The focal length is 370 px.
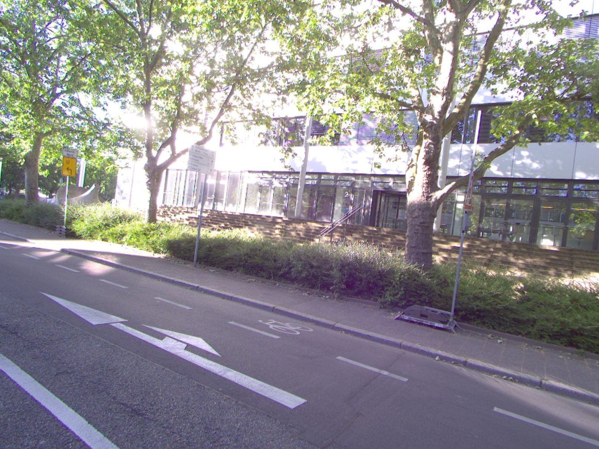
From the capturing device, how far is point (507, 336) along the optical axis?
6.88 m

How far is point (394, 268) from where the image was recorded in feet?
28.2

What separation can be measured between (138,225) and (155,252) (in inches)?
63.6

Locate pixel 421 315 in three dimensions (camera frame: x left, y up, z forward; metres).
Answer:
(-2.41, -1.74, 7.21)

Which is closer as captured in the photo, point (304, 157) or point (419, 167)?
point (419, 167)

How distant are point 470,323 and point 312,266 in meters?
4.14

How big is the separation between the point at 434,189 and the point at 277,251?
4350 mm

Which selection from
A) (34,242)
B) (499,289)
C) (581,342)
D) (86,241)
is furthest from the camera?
(86,241)

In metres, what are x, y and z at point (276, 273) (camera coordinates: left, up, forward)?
(0.61, -1.28, 9.96)

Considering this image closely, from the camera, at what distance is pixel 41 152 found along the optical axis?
73.8ft

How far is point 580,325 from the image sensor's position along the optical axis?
6.50 meters

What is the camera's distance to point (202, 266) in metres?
11.4

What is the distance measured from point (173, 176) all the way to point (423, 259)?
29.5 metres

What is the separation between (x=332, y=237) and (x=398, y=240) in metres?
2.93

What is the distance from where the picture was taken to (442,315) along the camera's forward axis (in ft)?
23.4

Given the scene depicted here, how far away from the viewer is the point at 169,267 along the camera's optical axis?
428 inches

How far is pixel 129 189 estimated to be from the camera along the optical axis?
1412 inches

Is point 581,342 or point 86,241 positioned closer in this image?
point 581,342

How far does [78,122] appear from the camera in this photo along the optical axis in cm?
2114

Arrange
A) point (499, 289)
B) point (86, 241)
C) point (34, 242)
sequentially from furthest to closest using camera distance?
point (86, 241)
point (34, 242)
point (499, 289)

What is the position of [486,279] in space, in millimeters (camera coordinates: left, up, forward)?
(-4317, -1226, 8398)

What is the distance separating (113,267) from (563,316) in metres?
10.8

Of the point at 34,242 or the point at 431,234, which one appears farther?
the point at 34,242
